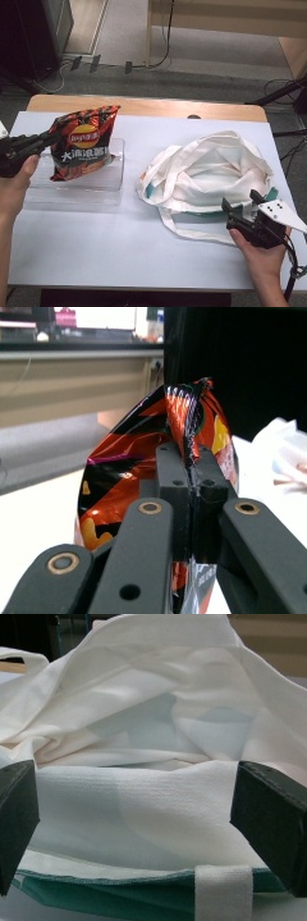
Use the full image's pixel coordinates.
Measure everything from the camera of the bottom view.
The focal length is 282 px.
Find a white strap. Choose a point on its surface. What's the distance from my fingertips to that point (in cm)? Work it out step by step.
Where the fingertips would meet: at (141, 785), depth ≈ 11.2 cm
White strap: at (223, 890), depth ≈ 12.0 cm
Forward = object depth - fingertip depth = 12.0 - 11.2 = 0.8 cm
Right of the fingertips ≈ 3.6 cm
Down from the fingertips ≈ 4.6 cm
Distance = √(forward² + right² + down²) = √(0.8² + 3.6² + 4.6²) = 5.9 cm
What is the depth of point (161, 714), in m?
0.27
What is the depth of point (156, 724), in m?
0.27
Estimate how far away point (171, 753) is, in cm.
26.2
